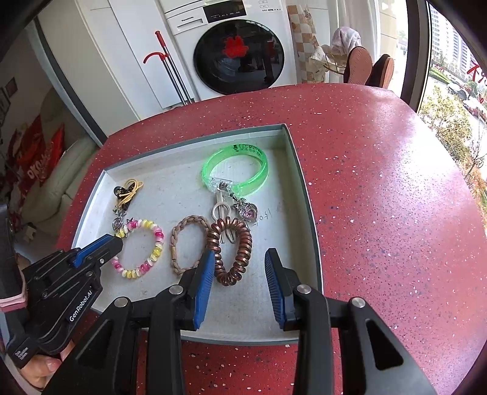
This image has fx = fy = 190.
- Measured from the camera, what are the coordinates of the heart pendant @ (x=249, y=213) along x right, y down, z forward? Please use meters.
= (0.010, 0.005, 0.174)
